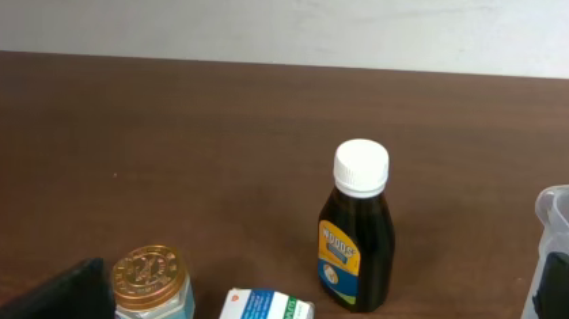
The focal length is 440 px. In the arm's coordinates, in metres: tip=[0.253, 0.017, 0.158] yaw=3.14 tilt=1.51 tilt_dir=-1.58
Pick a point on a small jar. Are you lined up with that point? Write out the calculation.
Small jar: at (148, 276)
Spot straight below the gripper: below the picture
Error right in the picture ≈ -0.094 m
Error up in the picture ≈ 0.102 m
Picture right, in the arm's axes = (cos(yaw), sin(yaw)) = (cos(3.14), sin(3.14)) = (-1.000, 0.002)
Picture up, in the arm's axes = (-sin(yaw), cos(yaw)) = (-0.002, -1.000)
Move = error right × picture right + error up × picture up = -0.094 × (-1.000, 0.002) + 0.102 × (-0.002, -1.000) = (0.094, -0.102) m
New position = tip + move = (0.253, 0.017) + (0.094, -0.102) = (0.347, -0.085) m
Distance to move = √(0.094² + (-0.102)²) = 0.139 m
Lined up (within 0.02 m)? 0.139 ≥ 0.02, so no
